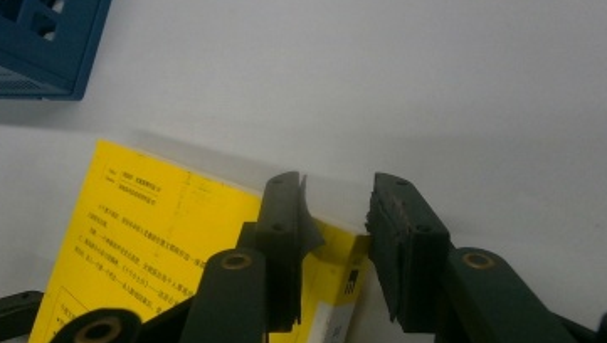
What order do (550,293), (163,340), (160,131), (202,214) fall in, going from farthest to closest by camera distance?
1. (160,131)
2. (202,214)
3. (550,293)
4. (163,340)

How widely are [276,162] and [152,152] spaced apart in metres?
0.076

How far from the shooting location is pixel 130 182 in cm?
15.4

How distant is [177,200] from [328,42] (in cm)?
8.7

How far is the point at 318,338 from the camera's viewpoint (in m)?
0.106

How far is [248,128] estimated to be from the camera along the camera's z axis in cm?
15.9

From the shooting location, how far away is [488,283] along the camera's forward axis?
0.062 meters

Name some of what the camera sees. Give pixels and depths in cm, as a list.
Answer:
- rack (22, 34): 19.8 cm

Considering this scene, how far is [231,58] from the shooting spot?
0.568 ft

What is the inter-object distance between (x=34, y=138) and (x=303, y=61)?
8.02 inches

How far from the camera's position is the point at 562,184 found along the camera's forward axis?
0.102m

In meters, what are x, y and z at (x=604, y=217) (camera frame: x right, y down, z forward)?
(0.080, 0.012, 0.096)

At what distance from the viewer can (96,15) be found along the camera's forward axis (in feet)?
0.751

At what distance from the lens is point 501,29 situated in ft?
0.391

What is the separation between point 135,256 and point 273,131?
74 mm

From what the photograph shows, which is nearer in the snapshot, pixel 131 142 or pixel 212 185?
pixel 212 185

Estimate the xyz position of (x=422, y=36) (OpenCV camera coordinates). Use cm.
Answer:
(4.3, -4.8, 13.1)

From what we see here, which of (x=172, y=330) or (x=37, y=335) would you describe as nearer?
(x=172, y=330)
